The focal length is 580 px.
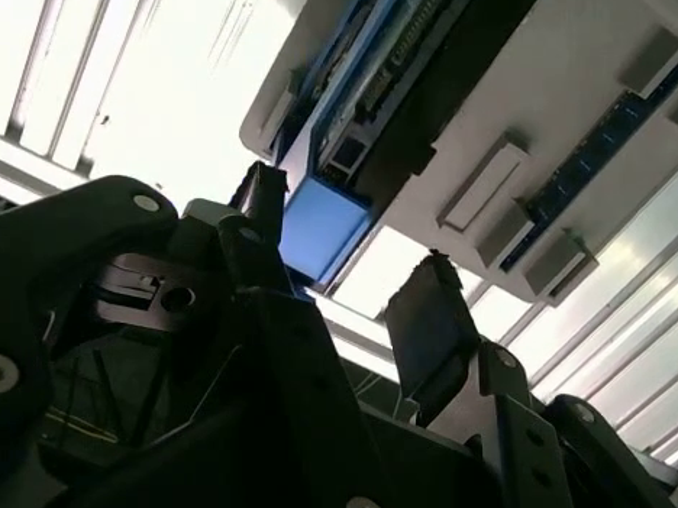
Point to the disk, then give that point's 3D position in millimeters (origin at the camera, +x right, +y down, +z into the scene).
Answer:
[441, 60], at (24, -46, 139)

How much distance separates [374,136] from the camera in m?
0.15

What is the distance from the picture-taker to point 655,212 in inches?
13.17

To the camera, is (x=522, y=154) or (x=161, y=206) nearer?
(x=161, y=206)

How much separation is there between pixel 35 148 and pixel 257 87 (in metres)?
0.13

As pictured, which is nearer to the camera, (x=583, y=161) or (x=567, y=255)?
(x=583, y=161)

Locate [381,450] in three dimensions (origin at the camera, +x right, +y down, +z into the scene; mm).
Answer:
(6, 29, 85)

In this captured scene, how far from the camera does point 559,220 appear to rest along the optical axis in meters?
0.33

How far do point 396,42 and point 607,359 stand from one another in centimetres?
32.1

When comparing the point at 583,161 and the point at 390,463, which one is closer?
the point at 390,463

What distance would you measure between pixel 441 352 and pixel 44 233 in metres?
0.08

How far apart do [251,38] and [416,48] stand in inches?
6.54

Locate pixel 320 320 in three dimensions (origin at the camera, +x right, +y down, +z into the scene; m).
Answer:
(-0.003, 0.011, 0.092)

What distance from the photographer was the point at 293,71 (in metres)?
0.28

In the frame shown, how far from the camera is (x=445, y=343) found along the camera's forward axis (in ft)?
0.41

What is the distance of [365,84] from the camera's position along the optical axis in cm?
14.5

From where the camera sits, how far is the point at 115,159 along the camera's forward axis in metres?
0.31

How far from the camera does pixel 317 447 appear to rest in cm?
6.8
